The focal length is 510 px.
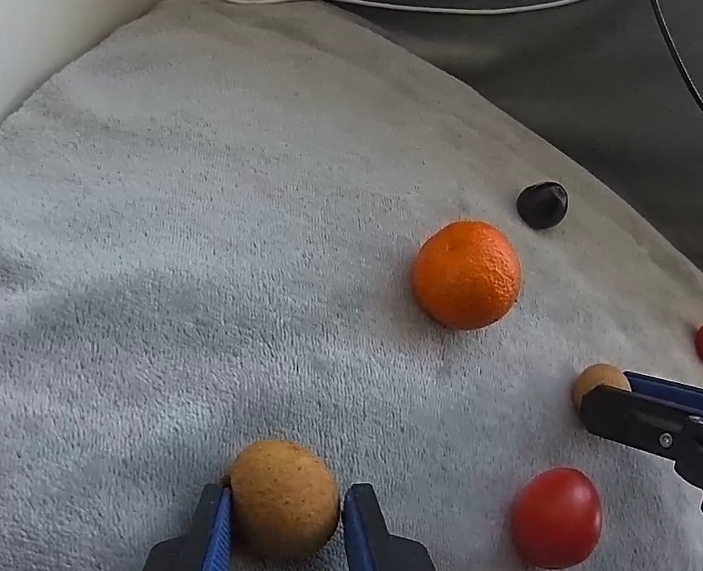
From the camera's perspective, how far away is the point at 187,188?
0.524 feet

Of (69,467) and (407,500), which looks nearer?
(69,467)

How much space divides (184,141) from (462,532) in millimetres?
160

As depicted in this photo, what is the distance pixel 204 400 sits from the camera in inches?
4.96

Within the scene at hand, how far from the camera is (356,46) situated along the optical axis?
24.3 cm

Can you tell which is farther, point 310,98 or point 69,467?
point 310,98

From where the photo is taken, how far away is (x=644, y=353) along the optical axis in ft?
0.728

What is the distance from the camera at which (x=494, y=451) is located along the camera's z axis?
0.156 m

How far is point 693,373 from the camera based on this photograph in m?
0.237

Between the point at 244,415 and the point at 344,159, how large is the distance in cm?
11.1

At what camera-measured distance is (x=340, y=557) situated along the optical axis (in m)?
0.117

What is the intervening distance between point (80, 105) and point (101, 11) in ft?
0.190

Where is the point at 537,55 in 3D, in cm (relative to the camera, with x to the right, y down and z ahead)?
(11.8, -14.7, 27.9)

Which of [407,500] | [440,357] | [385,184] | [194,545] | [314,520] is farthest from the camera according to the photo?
[385,184]

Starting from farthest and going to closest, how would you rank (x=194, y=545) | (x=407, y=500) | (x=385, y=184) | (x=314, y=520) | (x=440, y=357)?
(x=385, y=184) → (x=440, y=357) → (x=407, y=500) → (x=314, y=520) → (x=194, y=545)

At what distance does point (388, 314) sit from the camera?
16.7cm

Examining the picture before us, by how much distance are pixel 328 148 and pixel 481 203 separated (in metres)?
0.071

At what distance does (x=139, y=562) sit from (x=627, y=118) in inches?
13.58

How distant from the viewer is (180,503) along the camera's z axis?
109 mm

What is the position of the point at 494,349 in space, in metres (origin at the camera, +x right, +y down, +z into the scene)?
(0.052, 0.022, 0.177)

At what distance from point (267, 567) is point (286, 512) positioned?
0.066 feet

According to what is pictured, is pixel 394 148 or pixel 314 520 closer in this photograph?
pixel 314 520

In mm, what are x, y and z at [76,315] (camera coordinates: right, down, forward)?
(-74, 6, 122)
